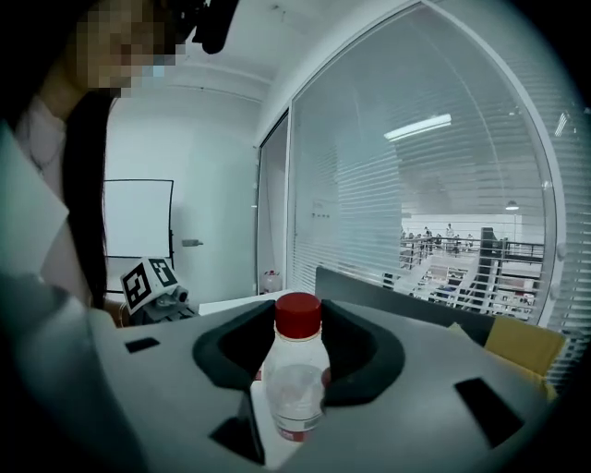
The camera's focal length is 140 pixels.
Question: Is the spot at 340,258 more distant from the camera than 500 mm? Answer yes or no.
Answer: yes

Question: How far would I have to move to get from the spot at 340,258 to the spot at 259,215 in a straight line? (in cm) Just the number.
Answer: 146.7

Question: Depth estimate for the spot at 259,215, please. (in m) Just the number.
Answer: 1.882

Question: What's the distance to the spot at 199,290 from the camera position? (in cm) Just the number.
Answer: 142.2

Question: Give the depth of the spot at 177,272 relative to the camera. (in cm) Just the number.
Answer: 129.0

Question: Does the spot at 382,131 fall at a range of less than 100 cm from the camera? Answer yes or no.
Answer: yes

